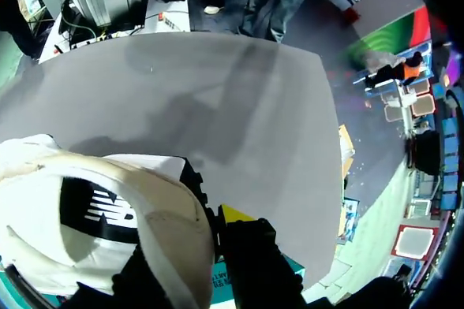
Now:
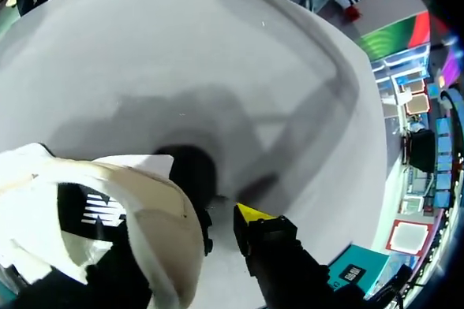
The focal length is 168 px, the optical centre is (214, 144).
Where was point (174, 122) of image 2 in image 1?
[96, 139]
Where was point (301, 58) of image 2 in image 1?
[180, 87]
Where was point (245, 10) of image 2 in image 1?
[142, 63]
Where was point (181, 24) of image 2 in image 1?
[103, 87]
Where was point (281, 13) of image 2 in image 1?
[176, 51]
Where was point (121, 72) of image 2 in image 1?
[78, 116]
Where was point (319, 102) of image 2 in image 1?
[192, 118]
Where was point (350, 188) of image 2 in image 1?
[242, 187]
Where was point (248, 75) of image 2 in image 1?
[131, 111]
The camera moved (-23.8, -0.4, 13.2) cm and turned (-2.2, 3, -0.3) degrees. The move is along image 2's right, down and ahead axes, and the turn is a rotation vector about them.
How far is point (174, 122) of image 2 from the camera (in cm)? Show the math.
In image 1: (96, 139)
Lens distortion: too large to triangulate
Depth ≈ 15.5 cm
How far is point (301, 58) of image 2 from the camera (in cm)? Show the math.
In image 1: (180, 87)
Lens distortion: too large to triangulate
Depth ≈ 22.0 cm
